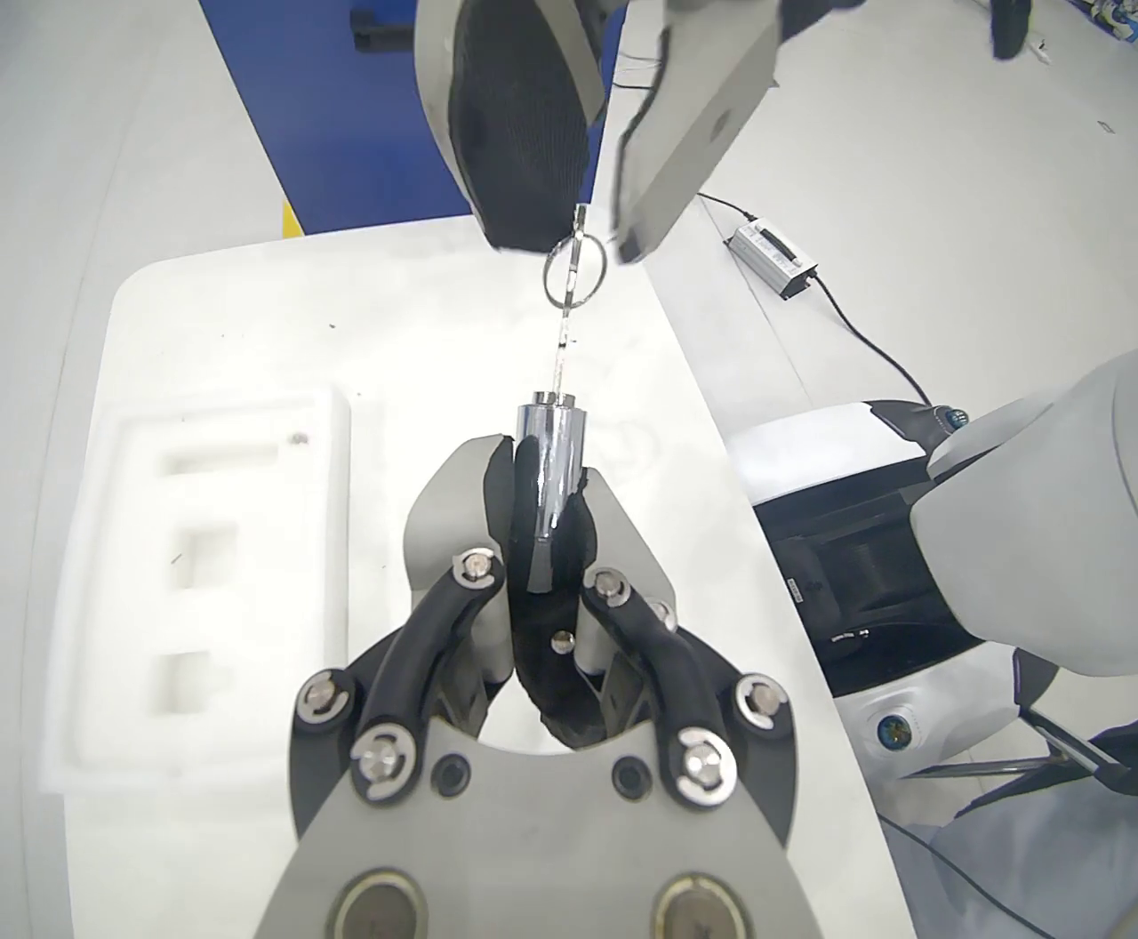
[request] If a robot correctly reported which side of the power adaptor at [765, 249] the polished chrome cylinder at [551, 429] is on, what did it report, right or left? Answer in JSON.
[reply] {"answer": "left"}
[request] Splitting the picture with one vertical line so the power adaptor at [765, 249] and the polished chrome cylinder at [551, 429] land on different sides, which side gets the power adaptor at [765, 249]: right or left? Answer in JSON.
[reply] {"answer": "right"}
